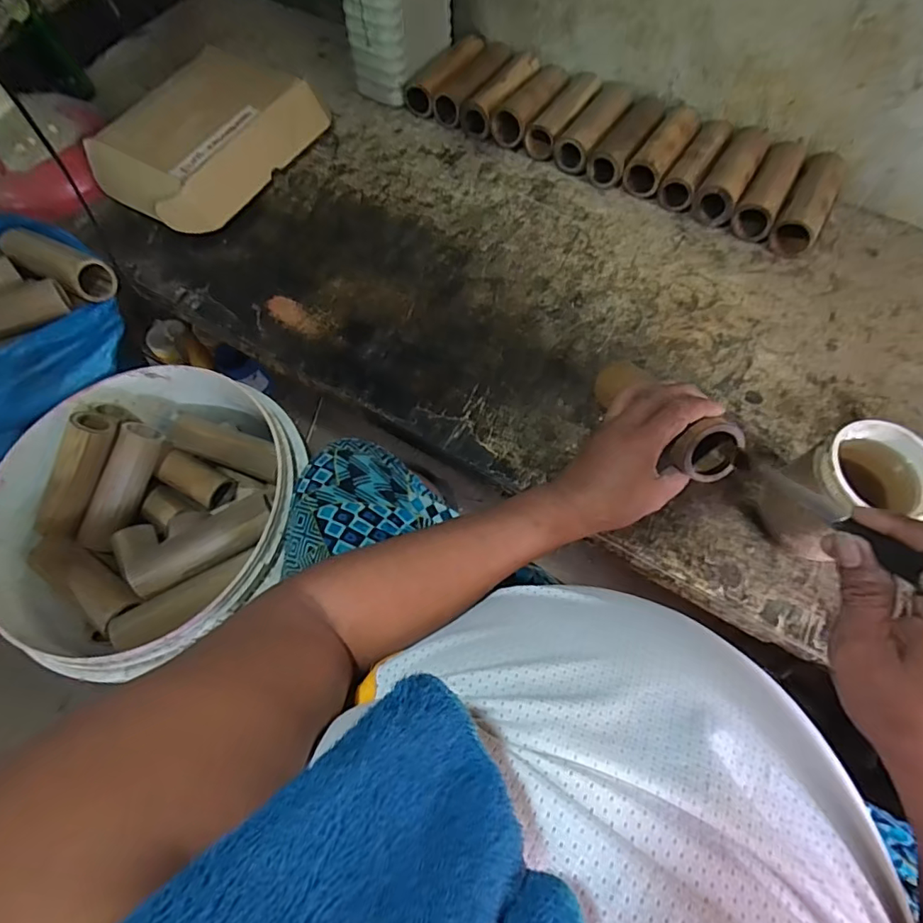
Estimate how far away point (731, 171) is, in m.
0.736
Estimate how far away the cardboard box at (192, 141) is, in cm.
77.9
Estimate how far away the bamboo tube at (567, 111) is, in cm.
83.2
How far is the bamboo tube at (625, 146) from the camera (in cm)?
79.9
